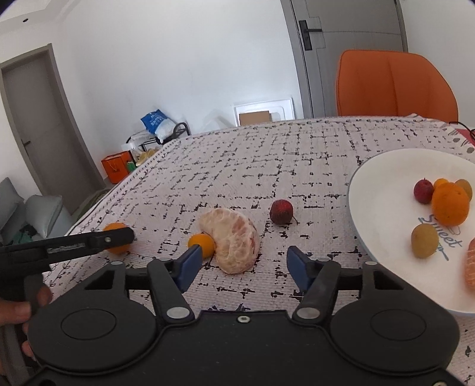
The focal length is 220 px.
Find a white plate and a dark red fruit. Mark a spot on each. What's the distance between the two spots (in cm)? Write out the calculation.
White plate: at (383, 184), depth ≈ 19.2 cm
Dark red fruit: at (281, 211), depth ≈ 20.4 cm
Offset in the image plane ≈ 10.9 cm
Depth offset = 20.4 − 19.2 = 1.2 cm
Straight-line distance = √(offset in the image plane² + depth offset²) = √(10.9² + 1.2²) = 11.0 cm
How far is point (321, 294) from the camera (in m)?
0.066
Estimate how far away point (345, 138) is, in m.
0.330
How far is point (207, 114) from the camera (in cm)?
176.9
